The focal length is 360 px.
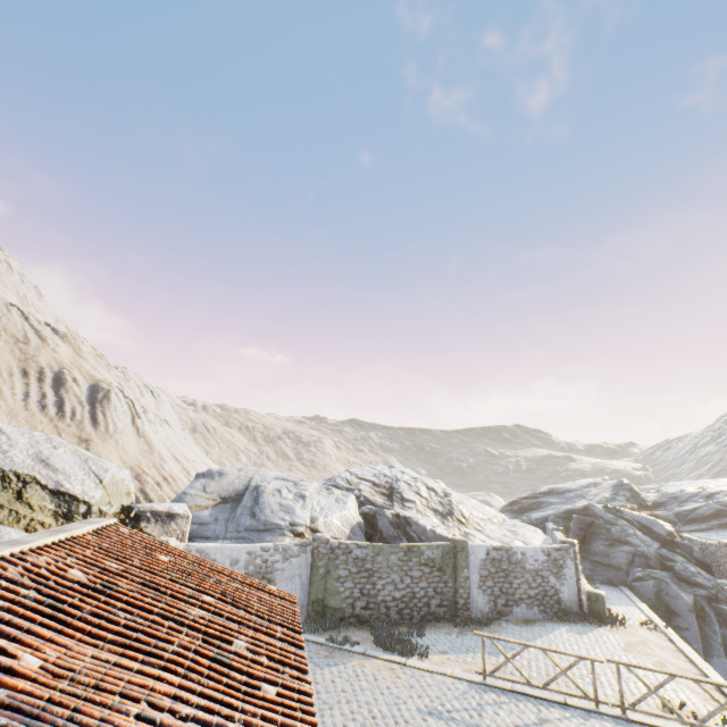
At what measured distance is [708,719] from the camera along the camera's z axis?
29.6 feet

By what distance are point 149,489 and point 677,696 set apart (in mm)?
34027

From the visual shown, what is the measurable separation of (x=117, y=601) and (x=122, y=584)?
1.47 feet

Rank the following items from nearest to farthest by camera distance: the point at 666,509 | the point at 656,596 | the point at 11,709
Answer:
the point at 11,709
the point at 656,596
the point at 666,509

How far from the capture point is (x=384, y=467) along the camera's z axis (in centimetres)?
3159

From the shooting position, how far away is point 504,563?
16672 millimetres

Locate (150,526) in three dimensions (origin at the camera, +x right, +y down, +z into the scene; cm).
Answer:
(-797, 610, 1361)

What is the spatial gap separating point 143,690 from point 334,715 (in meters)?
8.20

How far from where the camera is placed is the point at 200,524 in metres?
16.3

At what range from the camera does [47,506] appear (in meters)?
11.6

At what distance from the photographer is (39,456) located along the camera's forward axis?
12898 millimetres

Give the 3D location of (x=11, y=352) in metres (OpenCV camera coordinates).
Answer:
(-34.67, -1.06, 35.84)

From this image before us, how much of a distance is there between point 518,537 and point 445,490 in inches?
236

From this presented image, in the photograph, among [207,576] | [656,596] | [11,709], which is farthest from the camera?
[656,596]

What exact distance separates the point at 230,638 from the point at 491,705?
8998 mm

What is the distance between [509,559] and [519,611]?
212cm

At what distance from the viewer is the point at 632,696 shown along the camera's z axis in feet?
34.6

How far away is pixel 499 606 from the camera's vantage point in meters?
16.1

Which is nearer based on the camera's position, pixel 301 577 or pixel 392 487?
pixel 301 577

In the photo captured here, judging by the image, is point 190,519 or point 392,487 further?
point 392,487

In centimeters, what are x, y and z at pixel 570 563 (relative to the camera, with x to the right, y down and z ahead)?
(990, 957, 1736)

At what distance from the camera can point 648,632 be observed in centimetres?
1547

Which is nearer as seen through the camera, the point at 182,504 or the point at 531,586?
the point at 182,504
